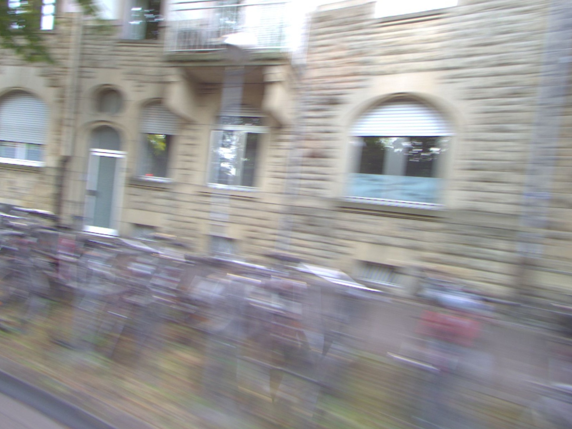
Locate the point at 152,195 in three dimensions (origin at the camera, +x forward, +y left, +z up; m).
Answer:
(8.87, 3.41, 0.46)

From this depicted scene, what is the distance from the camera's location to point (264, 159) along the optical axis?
26.6 ft

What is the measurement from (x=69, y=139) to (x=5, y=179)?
7.65 feet

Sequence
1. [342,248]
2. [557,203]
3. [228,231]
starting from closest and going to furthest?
[557,203]
[342,248]
[228,231]

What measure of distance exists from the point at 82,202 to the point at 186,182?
3.30m

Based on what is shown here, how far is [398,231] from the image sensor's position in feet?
21.7

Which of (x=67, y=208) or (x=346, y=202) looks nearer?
(x=346, y=202)

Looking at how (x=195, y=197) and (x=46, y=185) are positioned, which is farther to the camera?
(x=46, y=185)

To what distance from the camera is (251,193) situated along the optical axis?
8030 millimetres

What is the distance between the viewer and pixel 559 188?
569cm

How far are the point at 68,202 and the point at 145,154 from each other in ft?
7.81

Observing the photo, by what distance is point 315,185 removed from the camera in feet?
24.3

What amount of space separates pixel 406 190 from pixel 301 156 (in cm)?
225

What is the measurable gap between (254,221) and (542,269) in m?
5.37

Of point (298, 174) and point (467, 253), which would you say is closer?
point (467, 253)

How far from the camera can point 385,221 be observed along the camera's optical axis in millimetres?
6792

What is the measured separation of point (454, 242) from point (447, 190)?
0.89 metres

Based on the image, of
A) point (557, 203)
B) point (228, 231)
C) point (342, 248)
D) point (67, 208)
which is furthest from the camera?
point (67, 208)

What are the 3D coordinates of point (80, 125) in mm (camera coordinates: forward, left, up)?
(9326, 5529, 2300)

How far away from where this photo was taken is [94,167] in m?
9.54

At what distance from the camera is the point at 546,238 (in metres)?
5.75

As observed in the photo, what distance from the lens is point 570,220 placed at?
18.3 ft

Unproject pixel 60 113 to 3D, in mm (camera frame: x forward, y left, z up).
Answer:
(9408, 6108, 2639)
